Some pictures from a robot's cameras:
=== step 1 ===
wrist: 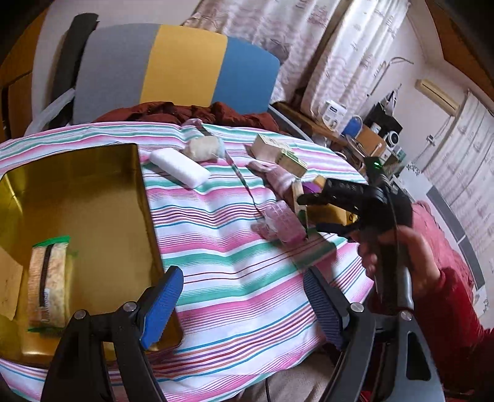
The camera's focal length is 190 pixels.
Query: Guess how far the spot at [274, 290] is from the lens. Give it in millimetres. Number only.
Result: 221
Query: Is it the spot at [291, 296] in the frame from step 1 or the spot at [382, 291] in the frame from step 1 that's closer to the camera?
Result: spot at [382, 291] in the frame from step 1
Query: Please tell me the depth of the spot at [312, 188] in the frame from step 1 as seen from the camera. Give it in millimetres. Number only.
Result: 398
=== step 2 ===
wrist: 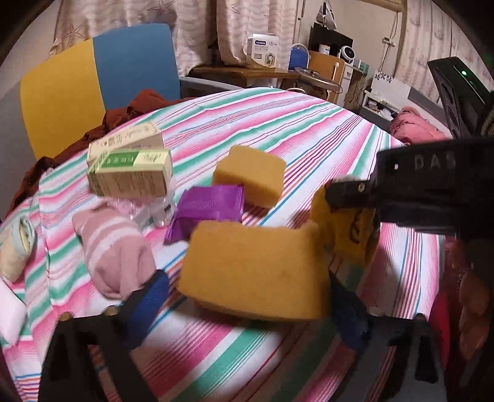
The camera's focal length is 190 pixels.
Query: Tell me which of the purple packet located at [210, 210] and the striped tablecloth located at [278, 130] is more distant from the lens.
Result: striped tablecloth
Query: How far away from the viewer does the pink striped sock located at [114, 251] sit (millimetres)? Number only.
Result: 98
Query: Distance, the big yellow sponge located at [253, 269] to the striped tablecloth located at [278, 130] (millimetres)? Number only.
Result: 288
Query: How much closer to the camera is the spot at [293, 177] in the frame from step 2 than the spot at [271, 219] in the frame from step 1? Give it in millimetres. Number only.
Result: 57
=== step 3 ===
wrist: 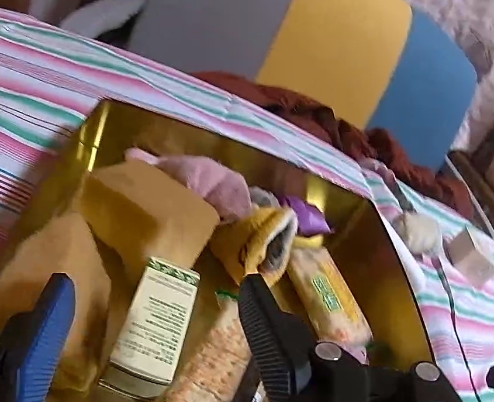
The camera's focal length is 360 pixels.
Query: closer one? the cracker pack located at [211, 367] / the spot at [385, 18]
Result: cracker pack located at [211, 367]
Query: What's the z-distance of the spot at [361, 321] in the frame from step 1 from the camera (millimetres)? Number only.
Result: 60
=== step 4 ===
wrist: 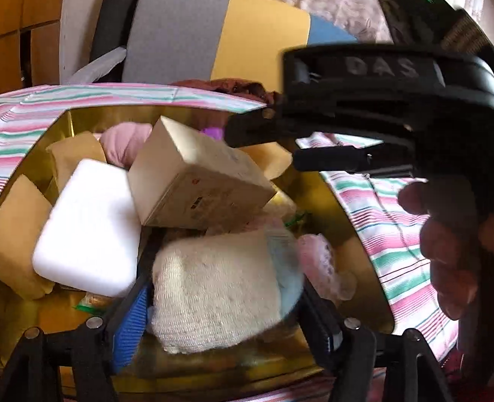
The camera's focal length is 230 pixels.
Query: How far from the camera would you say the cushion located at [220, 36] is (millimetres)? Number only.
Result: 769
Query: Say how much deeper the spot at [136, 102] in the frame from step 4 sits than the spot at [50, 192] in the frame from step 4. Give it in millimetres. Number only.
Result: 168
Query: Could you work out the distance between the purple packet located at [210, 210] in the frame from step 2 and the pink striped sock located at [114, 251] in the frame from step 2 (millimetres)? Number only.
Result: 75
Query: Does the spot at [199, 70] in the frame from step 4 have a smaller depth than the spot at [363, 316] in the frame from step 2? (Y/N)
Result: N
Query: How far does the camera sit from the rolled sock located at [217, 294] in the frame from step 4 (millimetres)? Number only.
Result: 91
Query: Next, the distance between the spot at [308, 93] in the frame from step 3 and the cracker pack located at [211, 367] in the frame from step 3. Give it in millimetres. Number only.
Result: 953
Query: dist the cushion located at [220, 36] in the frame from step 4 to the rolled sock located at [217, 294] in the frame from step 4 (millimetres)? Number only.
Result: 982
